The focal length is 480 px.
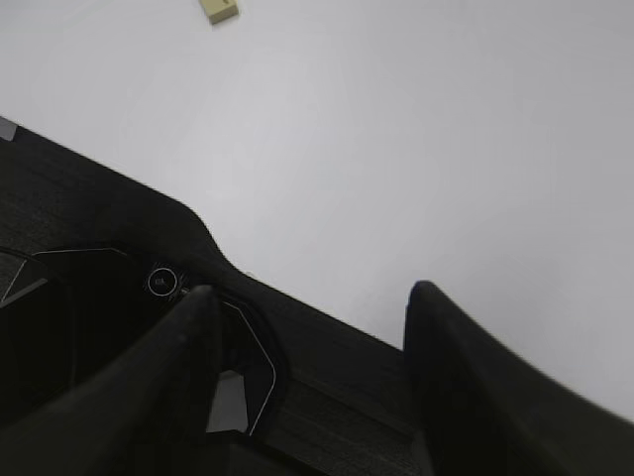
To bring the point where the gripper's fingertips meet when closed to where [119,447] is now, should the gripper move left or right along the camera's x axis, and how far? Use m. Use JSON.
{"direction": "left", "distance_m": 0.024}

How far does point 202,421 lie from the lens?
106 millimetres

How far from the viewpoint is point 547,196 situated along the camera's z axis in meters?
0.321

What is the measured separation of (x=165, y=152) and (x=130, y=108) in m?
0.039

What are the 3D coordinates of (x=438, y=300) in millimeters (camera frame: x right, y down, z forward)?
(26, 18, 106)

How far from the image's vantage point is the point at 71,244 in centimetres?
100.0

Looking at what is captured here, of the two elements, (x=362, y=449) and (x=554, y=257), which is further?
(x=362, y=449)

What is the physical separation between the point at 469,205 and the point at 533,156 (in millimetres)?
55

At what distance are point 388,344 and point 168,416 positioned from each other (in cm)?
24.4

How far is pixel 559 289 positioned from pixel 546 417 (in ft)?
0.905

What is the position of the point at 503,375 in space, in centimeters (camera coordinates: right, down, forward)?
(3.0, 2.5, 7.9)

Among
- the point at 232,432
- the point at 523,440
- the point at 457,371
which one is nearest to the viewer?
the point at 523,440

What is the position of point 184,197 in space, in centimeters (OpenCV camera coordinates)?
(-8.9, -1.4, 32.2)

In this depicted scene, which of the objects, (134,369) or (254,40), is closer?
(134,369)

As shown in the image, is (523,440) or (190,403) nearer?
(523,440)

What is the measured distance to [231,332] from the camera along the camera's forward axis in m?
0.894

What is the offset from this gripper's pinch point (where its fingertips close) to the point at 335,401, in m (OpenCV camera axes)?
(0.033, 0.335, 0.848)

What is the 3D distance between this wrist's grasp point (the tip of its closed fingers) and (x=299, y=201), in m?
0.204

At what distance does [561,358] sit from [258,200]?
217 millimetres

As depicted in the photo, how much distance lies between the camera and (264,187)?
0.322m

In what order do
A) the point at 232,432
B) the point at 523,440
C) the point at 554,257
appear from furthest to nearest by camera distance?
the point at 554,257
the point at 232,432
the point at 523,440

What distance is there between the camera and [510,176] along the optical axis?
32.3 centimetres

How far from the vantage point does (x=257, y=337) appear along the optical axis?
0.896 metres

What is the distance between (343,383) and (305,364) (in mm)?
84

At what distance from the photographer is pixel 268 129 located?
1.075 feet

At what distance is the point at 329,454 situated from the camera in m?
0.958

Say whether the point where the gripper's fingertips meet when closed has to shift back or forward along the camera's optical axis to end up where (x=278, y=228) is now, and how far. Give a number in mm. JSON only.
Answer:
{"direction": "forward", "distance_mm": 198}
